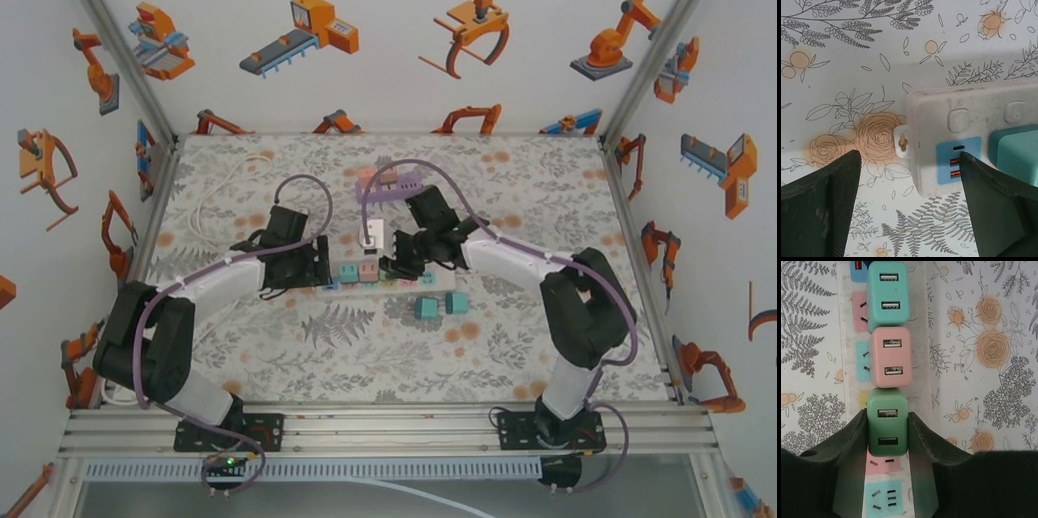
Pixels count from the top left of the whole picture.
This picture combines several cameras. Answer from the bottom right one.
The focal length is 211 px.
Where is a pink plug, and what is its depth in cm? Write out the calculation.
Location: (889, 357)
Endpoints: (890, 327), (890, 387)
Size in the image = 387 - 327 = 60 px
Actual size ≈ 3.9 cm
Distance from the camera = focal length × actual size / size in the image = 211 × 3.9 / 60 = 13.7 cm
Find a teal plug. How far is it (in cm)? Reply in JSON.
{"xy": [887, 293], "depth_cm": 13.5}
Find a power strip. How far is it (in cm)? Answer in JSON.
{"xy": [921, 368], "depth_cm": 18.8}
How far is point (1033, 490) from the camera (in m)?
0.032
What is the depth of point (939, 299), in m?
0.219
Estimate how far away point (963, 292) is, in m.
0.222
